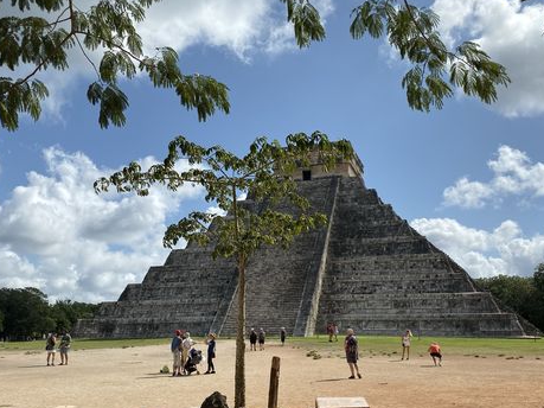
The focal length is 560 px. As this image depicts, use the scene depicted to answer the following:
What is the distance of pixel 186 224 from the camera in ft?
22.8

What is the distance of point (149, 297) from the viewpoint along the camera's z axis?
3808cm

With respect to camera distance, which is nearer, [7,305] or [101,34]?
[101,34]

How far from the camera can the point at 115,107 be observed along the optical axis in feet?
14.3

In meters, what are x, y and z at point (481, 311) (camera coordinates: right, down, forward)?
(10.94, 5.60, 29.14)

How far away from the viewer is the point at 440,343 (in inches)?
1028

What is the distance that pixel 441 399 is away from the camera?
9.85 metres

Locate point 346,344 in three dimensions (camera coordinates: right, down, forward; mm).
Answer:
(1801, 3391, 13445)

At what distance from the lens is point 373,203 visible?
1629 inches

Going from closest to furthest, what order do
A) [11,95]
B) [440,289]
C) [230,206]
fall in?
[11,95] → [230,206] → [440,289]

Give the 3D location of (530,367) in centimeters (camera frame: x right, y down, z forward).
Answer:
(727, 459, 1564)

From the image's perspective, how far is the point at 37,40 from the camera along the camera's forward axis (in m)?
4.09

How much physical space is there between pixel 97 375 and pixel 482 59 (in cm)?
1391

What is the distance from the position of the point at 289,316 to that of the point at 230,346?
289 inches

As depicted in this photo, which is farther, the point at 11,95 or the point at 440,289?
the point at 440,289

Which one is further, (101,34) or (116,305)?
(116,305)

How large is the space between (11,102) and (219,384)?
395 inches

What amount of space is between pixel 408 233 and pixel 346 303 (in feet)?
21.7

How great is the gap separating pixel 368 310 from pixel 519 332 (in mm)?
8007

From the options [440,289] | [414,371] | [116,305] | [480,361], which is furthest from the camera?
[116,305]

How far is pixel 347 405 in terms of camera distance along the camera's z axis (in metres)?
7.04

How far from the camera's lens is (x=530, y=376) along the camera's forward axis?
1310 centimetres

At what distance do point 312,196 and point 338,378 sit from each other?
30.7 metres
